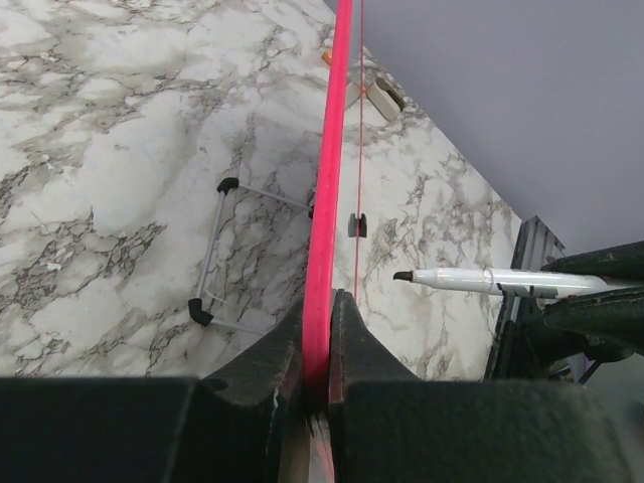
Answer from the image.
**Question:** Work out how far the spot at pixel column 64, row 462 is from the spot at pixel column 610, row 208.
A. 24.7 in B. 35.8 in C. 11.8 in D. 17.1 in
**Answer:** B

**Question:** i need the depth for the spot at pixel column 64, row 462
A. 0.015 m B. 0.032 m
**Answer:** B

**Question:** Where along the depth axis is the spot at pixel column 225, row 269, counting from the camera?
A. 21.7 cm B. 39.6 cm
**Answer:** B

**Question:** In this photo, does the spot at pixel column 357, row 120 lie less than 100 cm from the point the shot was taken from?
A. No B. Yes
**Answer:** B

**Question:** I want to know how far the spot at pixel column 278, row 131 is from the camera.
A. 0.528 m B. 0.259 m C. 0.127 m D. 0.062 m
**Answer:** A

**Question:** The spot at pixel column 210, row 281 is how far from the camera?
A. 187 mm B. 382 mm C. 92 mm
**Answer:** B

